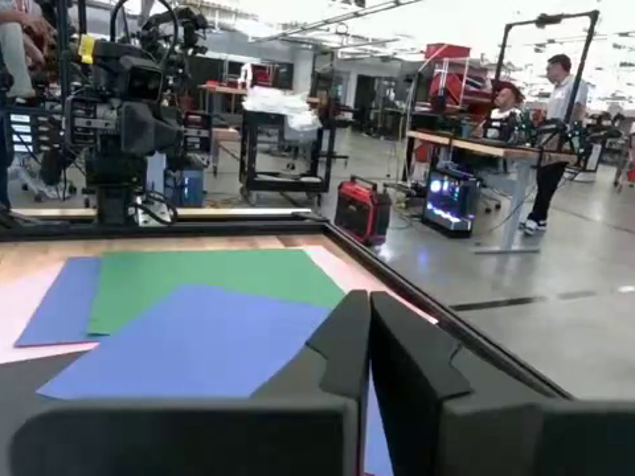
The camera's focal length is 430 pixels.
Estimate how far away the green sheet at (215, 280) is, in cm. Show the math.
Physical size ≈ 29.9 cm
Edge pixels: (96, 295), (320, 268)
Size in pixels = √((320 - 96)² + (295 - 268)²) = 226 px
Depth = focal length × physical size / size in pixels = 430 × 29.9 / 226 = 56.9 cm
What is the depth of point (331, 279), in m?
0.616
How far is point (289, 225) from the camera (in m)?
0.821
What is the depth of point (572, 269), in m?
3.405
